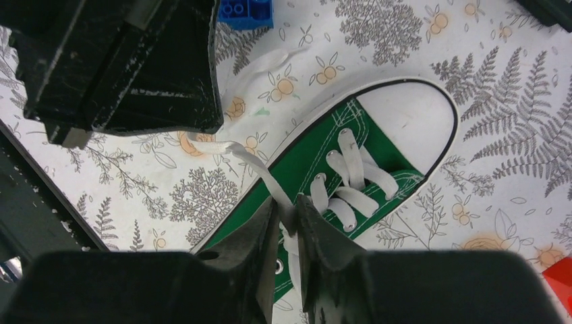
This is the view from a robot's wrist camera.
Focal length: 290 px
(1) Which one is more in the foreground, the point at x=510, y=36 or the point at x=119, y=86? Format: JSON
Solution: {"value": "point at x=119, y=86"}
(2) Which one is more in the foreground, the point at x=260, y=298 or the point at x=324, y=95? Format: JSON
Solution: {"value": "point at x=260, y=298"}
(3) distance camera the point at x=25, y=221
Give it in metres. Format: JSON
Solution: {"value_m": 0.238}
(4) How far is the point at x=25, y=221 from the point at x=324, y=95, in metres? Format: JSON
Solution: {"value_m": 0.265}
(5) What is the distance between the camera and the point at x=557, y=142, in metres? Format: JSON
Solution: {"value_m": 0.231}
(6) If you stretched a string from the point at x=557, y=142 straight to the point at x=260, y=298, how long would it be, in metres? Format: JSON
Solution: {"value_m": 0.276}
